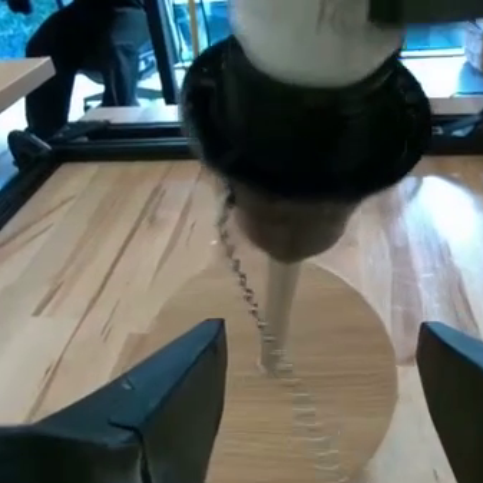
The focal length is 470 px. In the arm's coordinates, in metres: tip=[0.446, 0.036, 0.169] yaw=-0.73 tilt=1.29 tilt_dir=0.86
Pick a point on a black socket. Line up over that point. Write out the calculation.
Black socket: at (305, 122)
Where the gripper would land: below the image
Error right in the image: about 0.001 m
Error up in the image: about 0.039 m
Image right, in the arm's axes = (cos(yaw), sin(yaw)) = (cos(-0.73), sin(-0.73)) = (0.745, -0.667)
Image up, in the arm's axes = (-sin(yaw), cos(yaw)) = (0.667, 0.745)
Move = error right * image right + error up * image up = 0.001 * (0.745, -0.667) + 0.039 * (0.667, 0.745) = (0.027, 0.028) m
Goal = tip + move = (0.446, 0.036) + (0.027, 0.028) = (0.473, 0.064) m
Distance to move = sqrt(0.027^2 + 0.028^2) = 0.039 m
Lined up before moving (within 0.02 m)? 0.039 >= 0.02, so no
